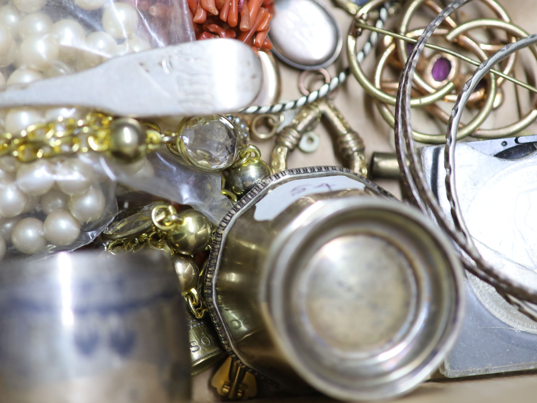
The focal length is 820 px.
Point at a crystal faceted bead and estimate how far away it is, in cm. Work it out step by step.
Position in the image: (209, 142)
Endpoints: (178, 135), (237, 150)
Span in the image = √((237 − 178)² + (150 − 135)²) = 61 px
Real span ≈ 1.3 cm
Depth = focal length × real span ÷ span in the image = 820 × 1.3 ÷ 61 = 17.5 cm
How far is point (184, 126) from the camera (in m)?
0.164
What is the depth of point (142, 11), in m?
0.170
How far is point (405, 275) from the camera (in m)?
0.142
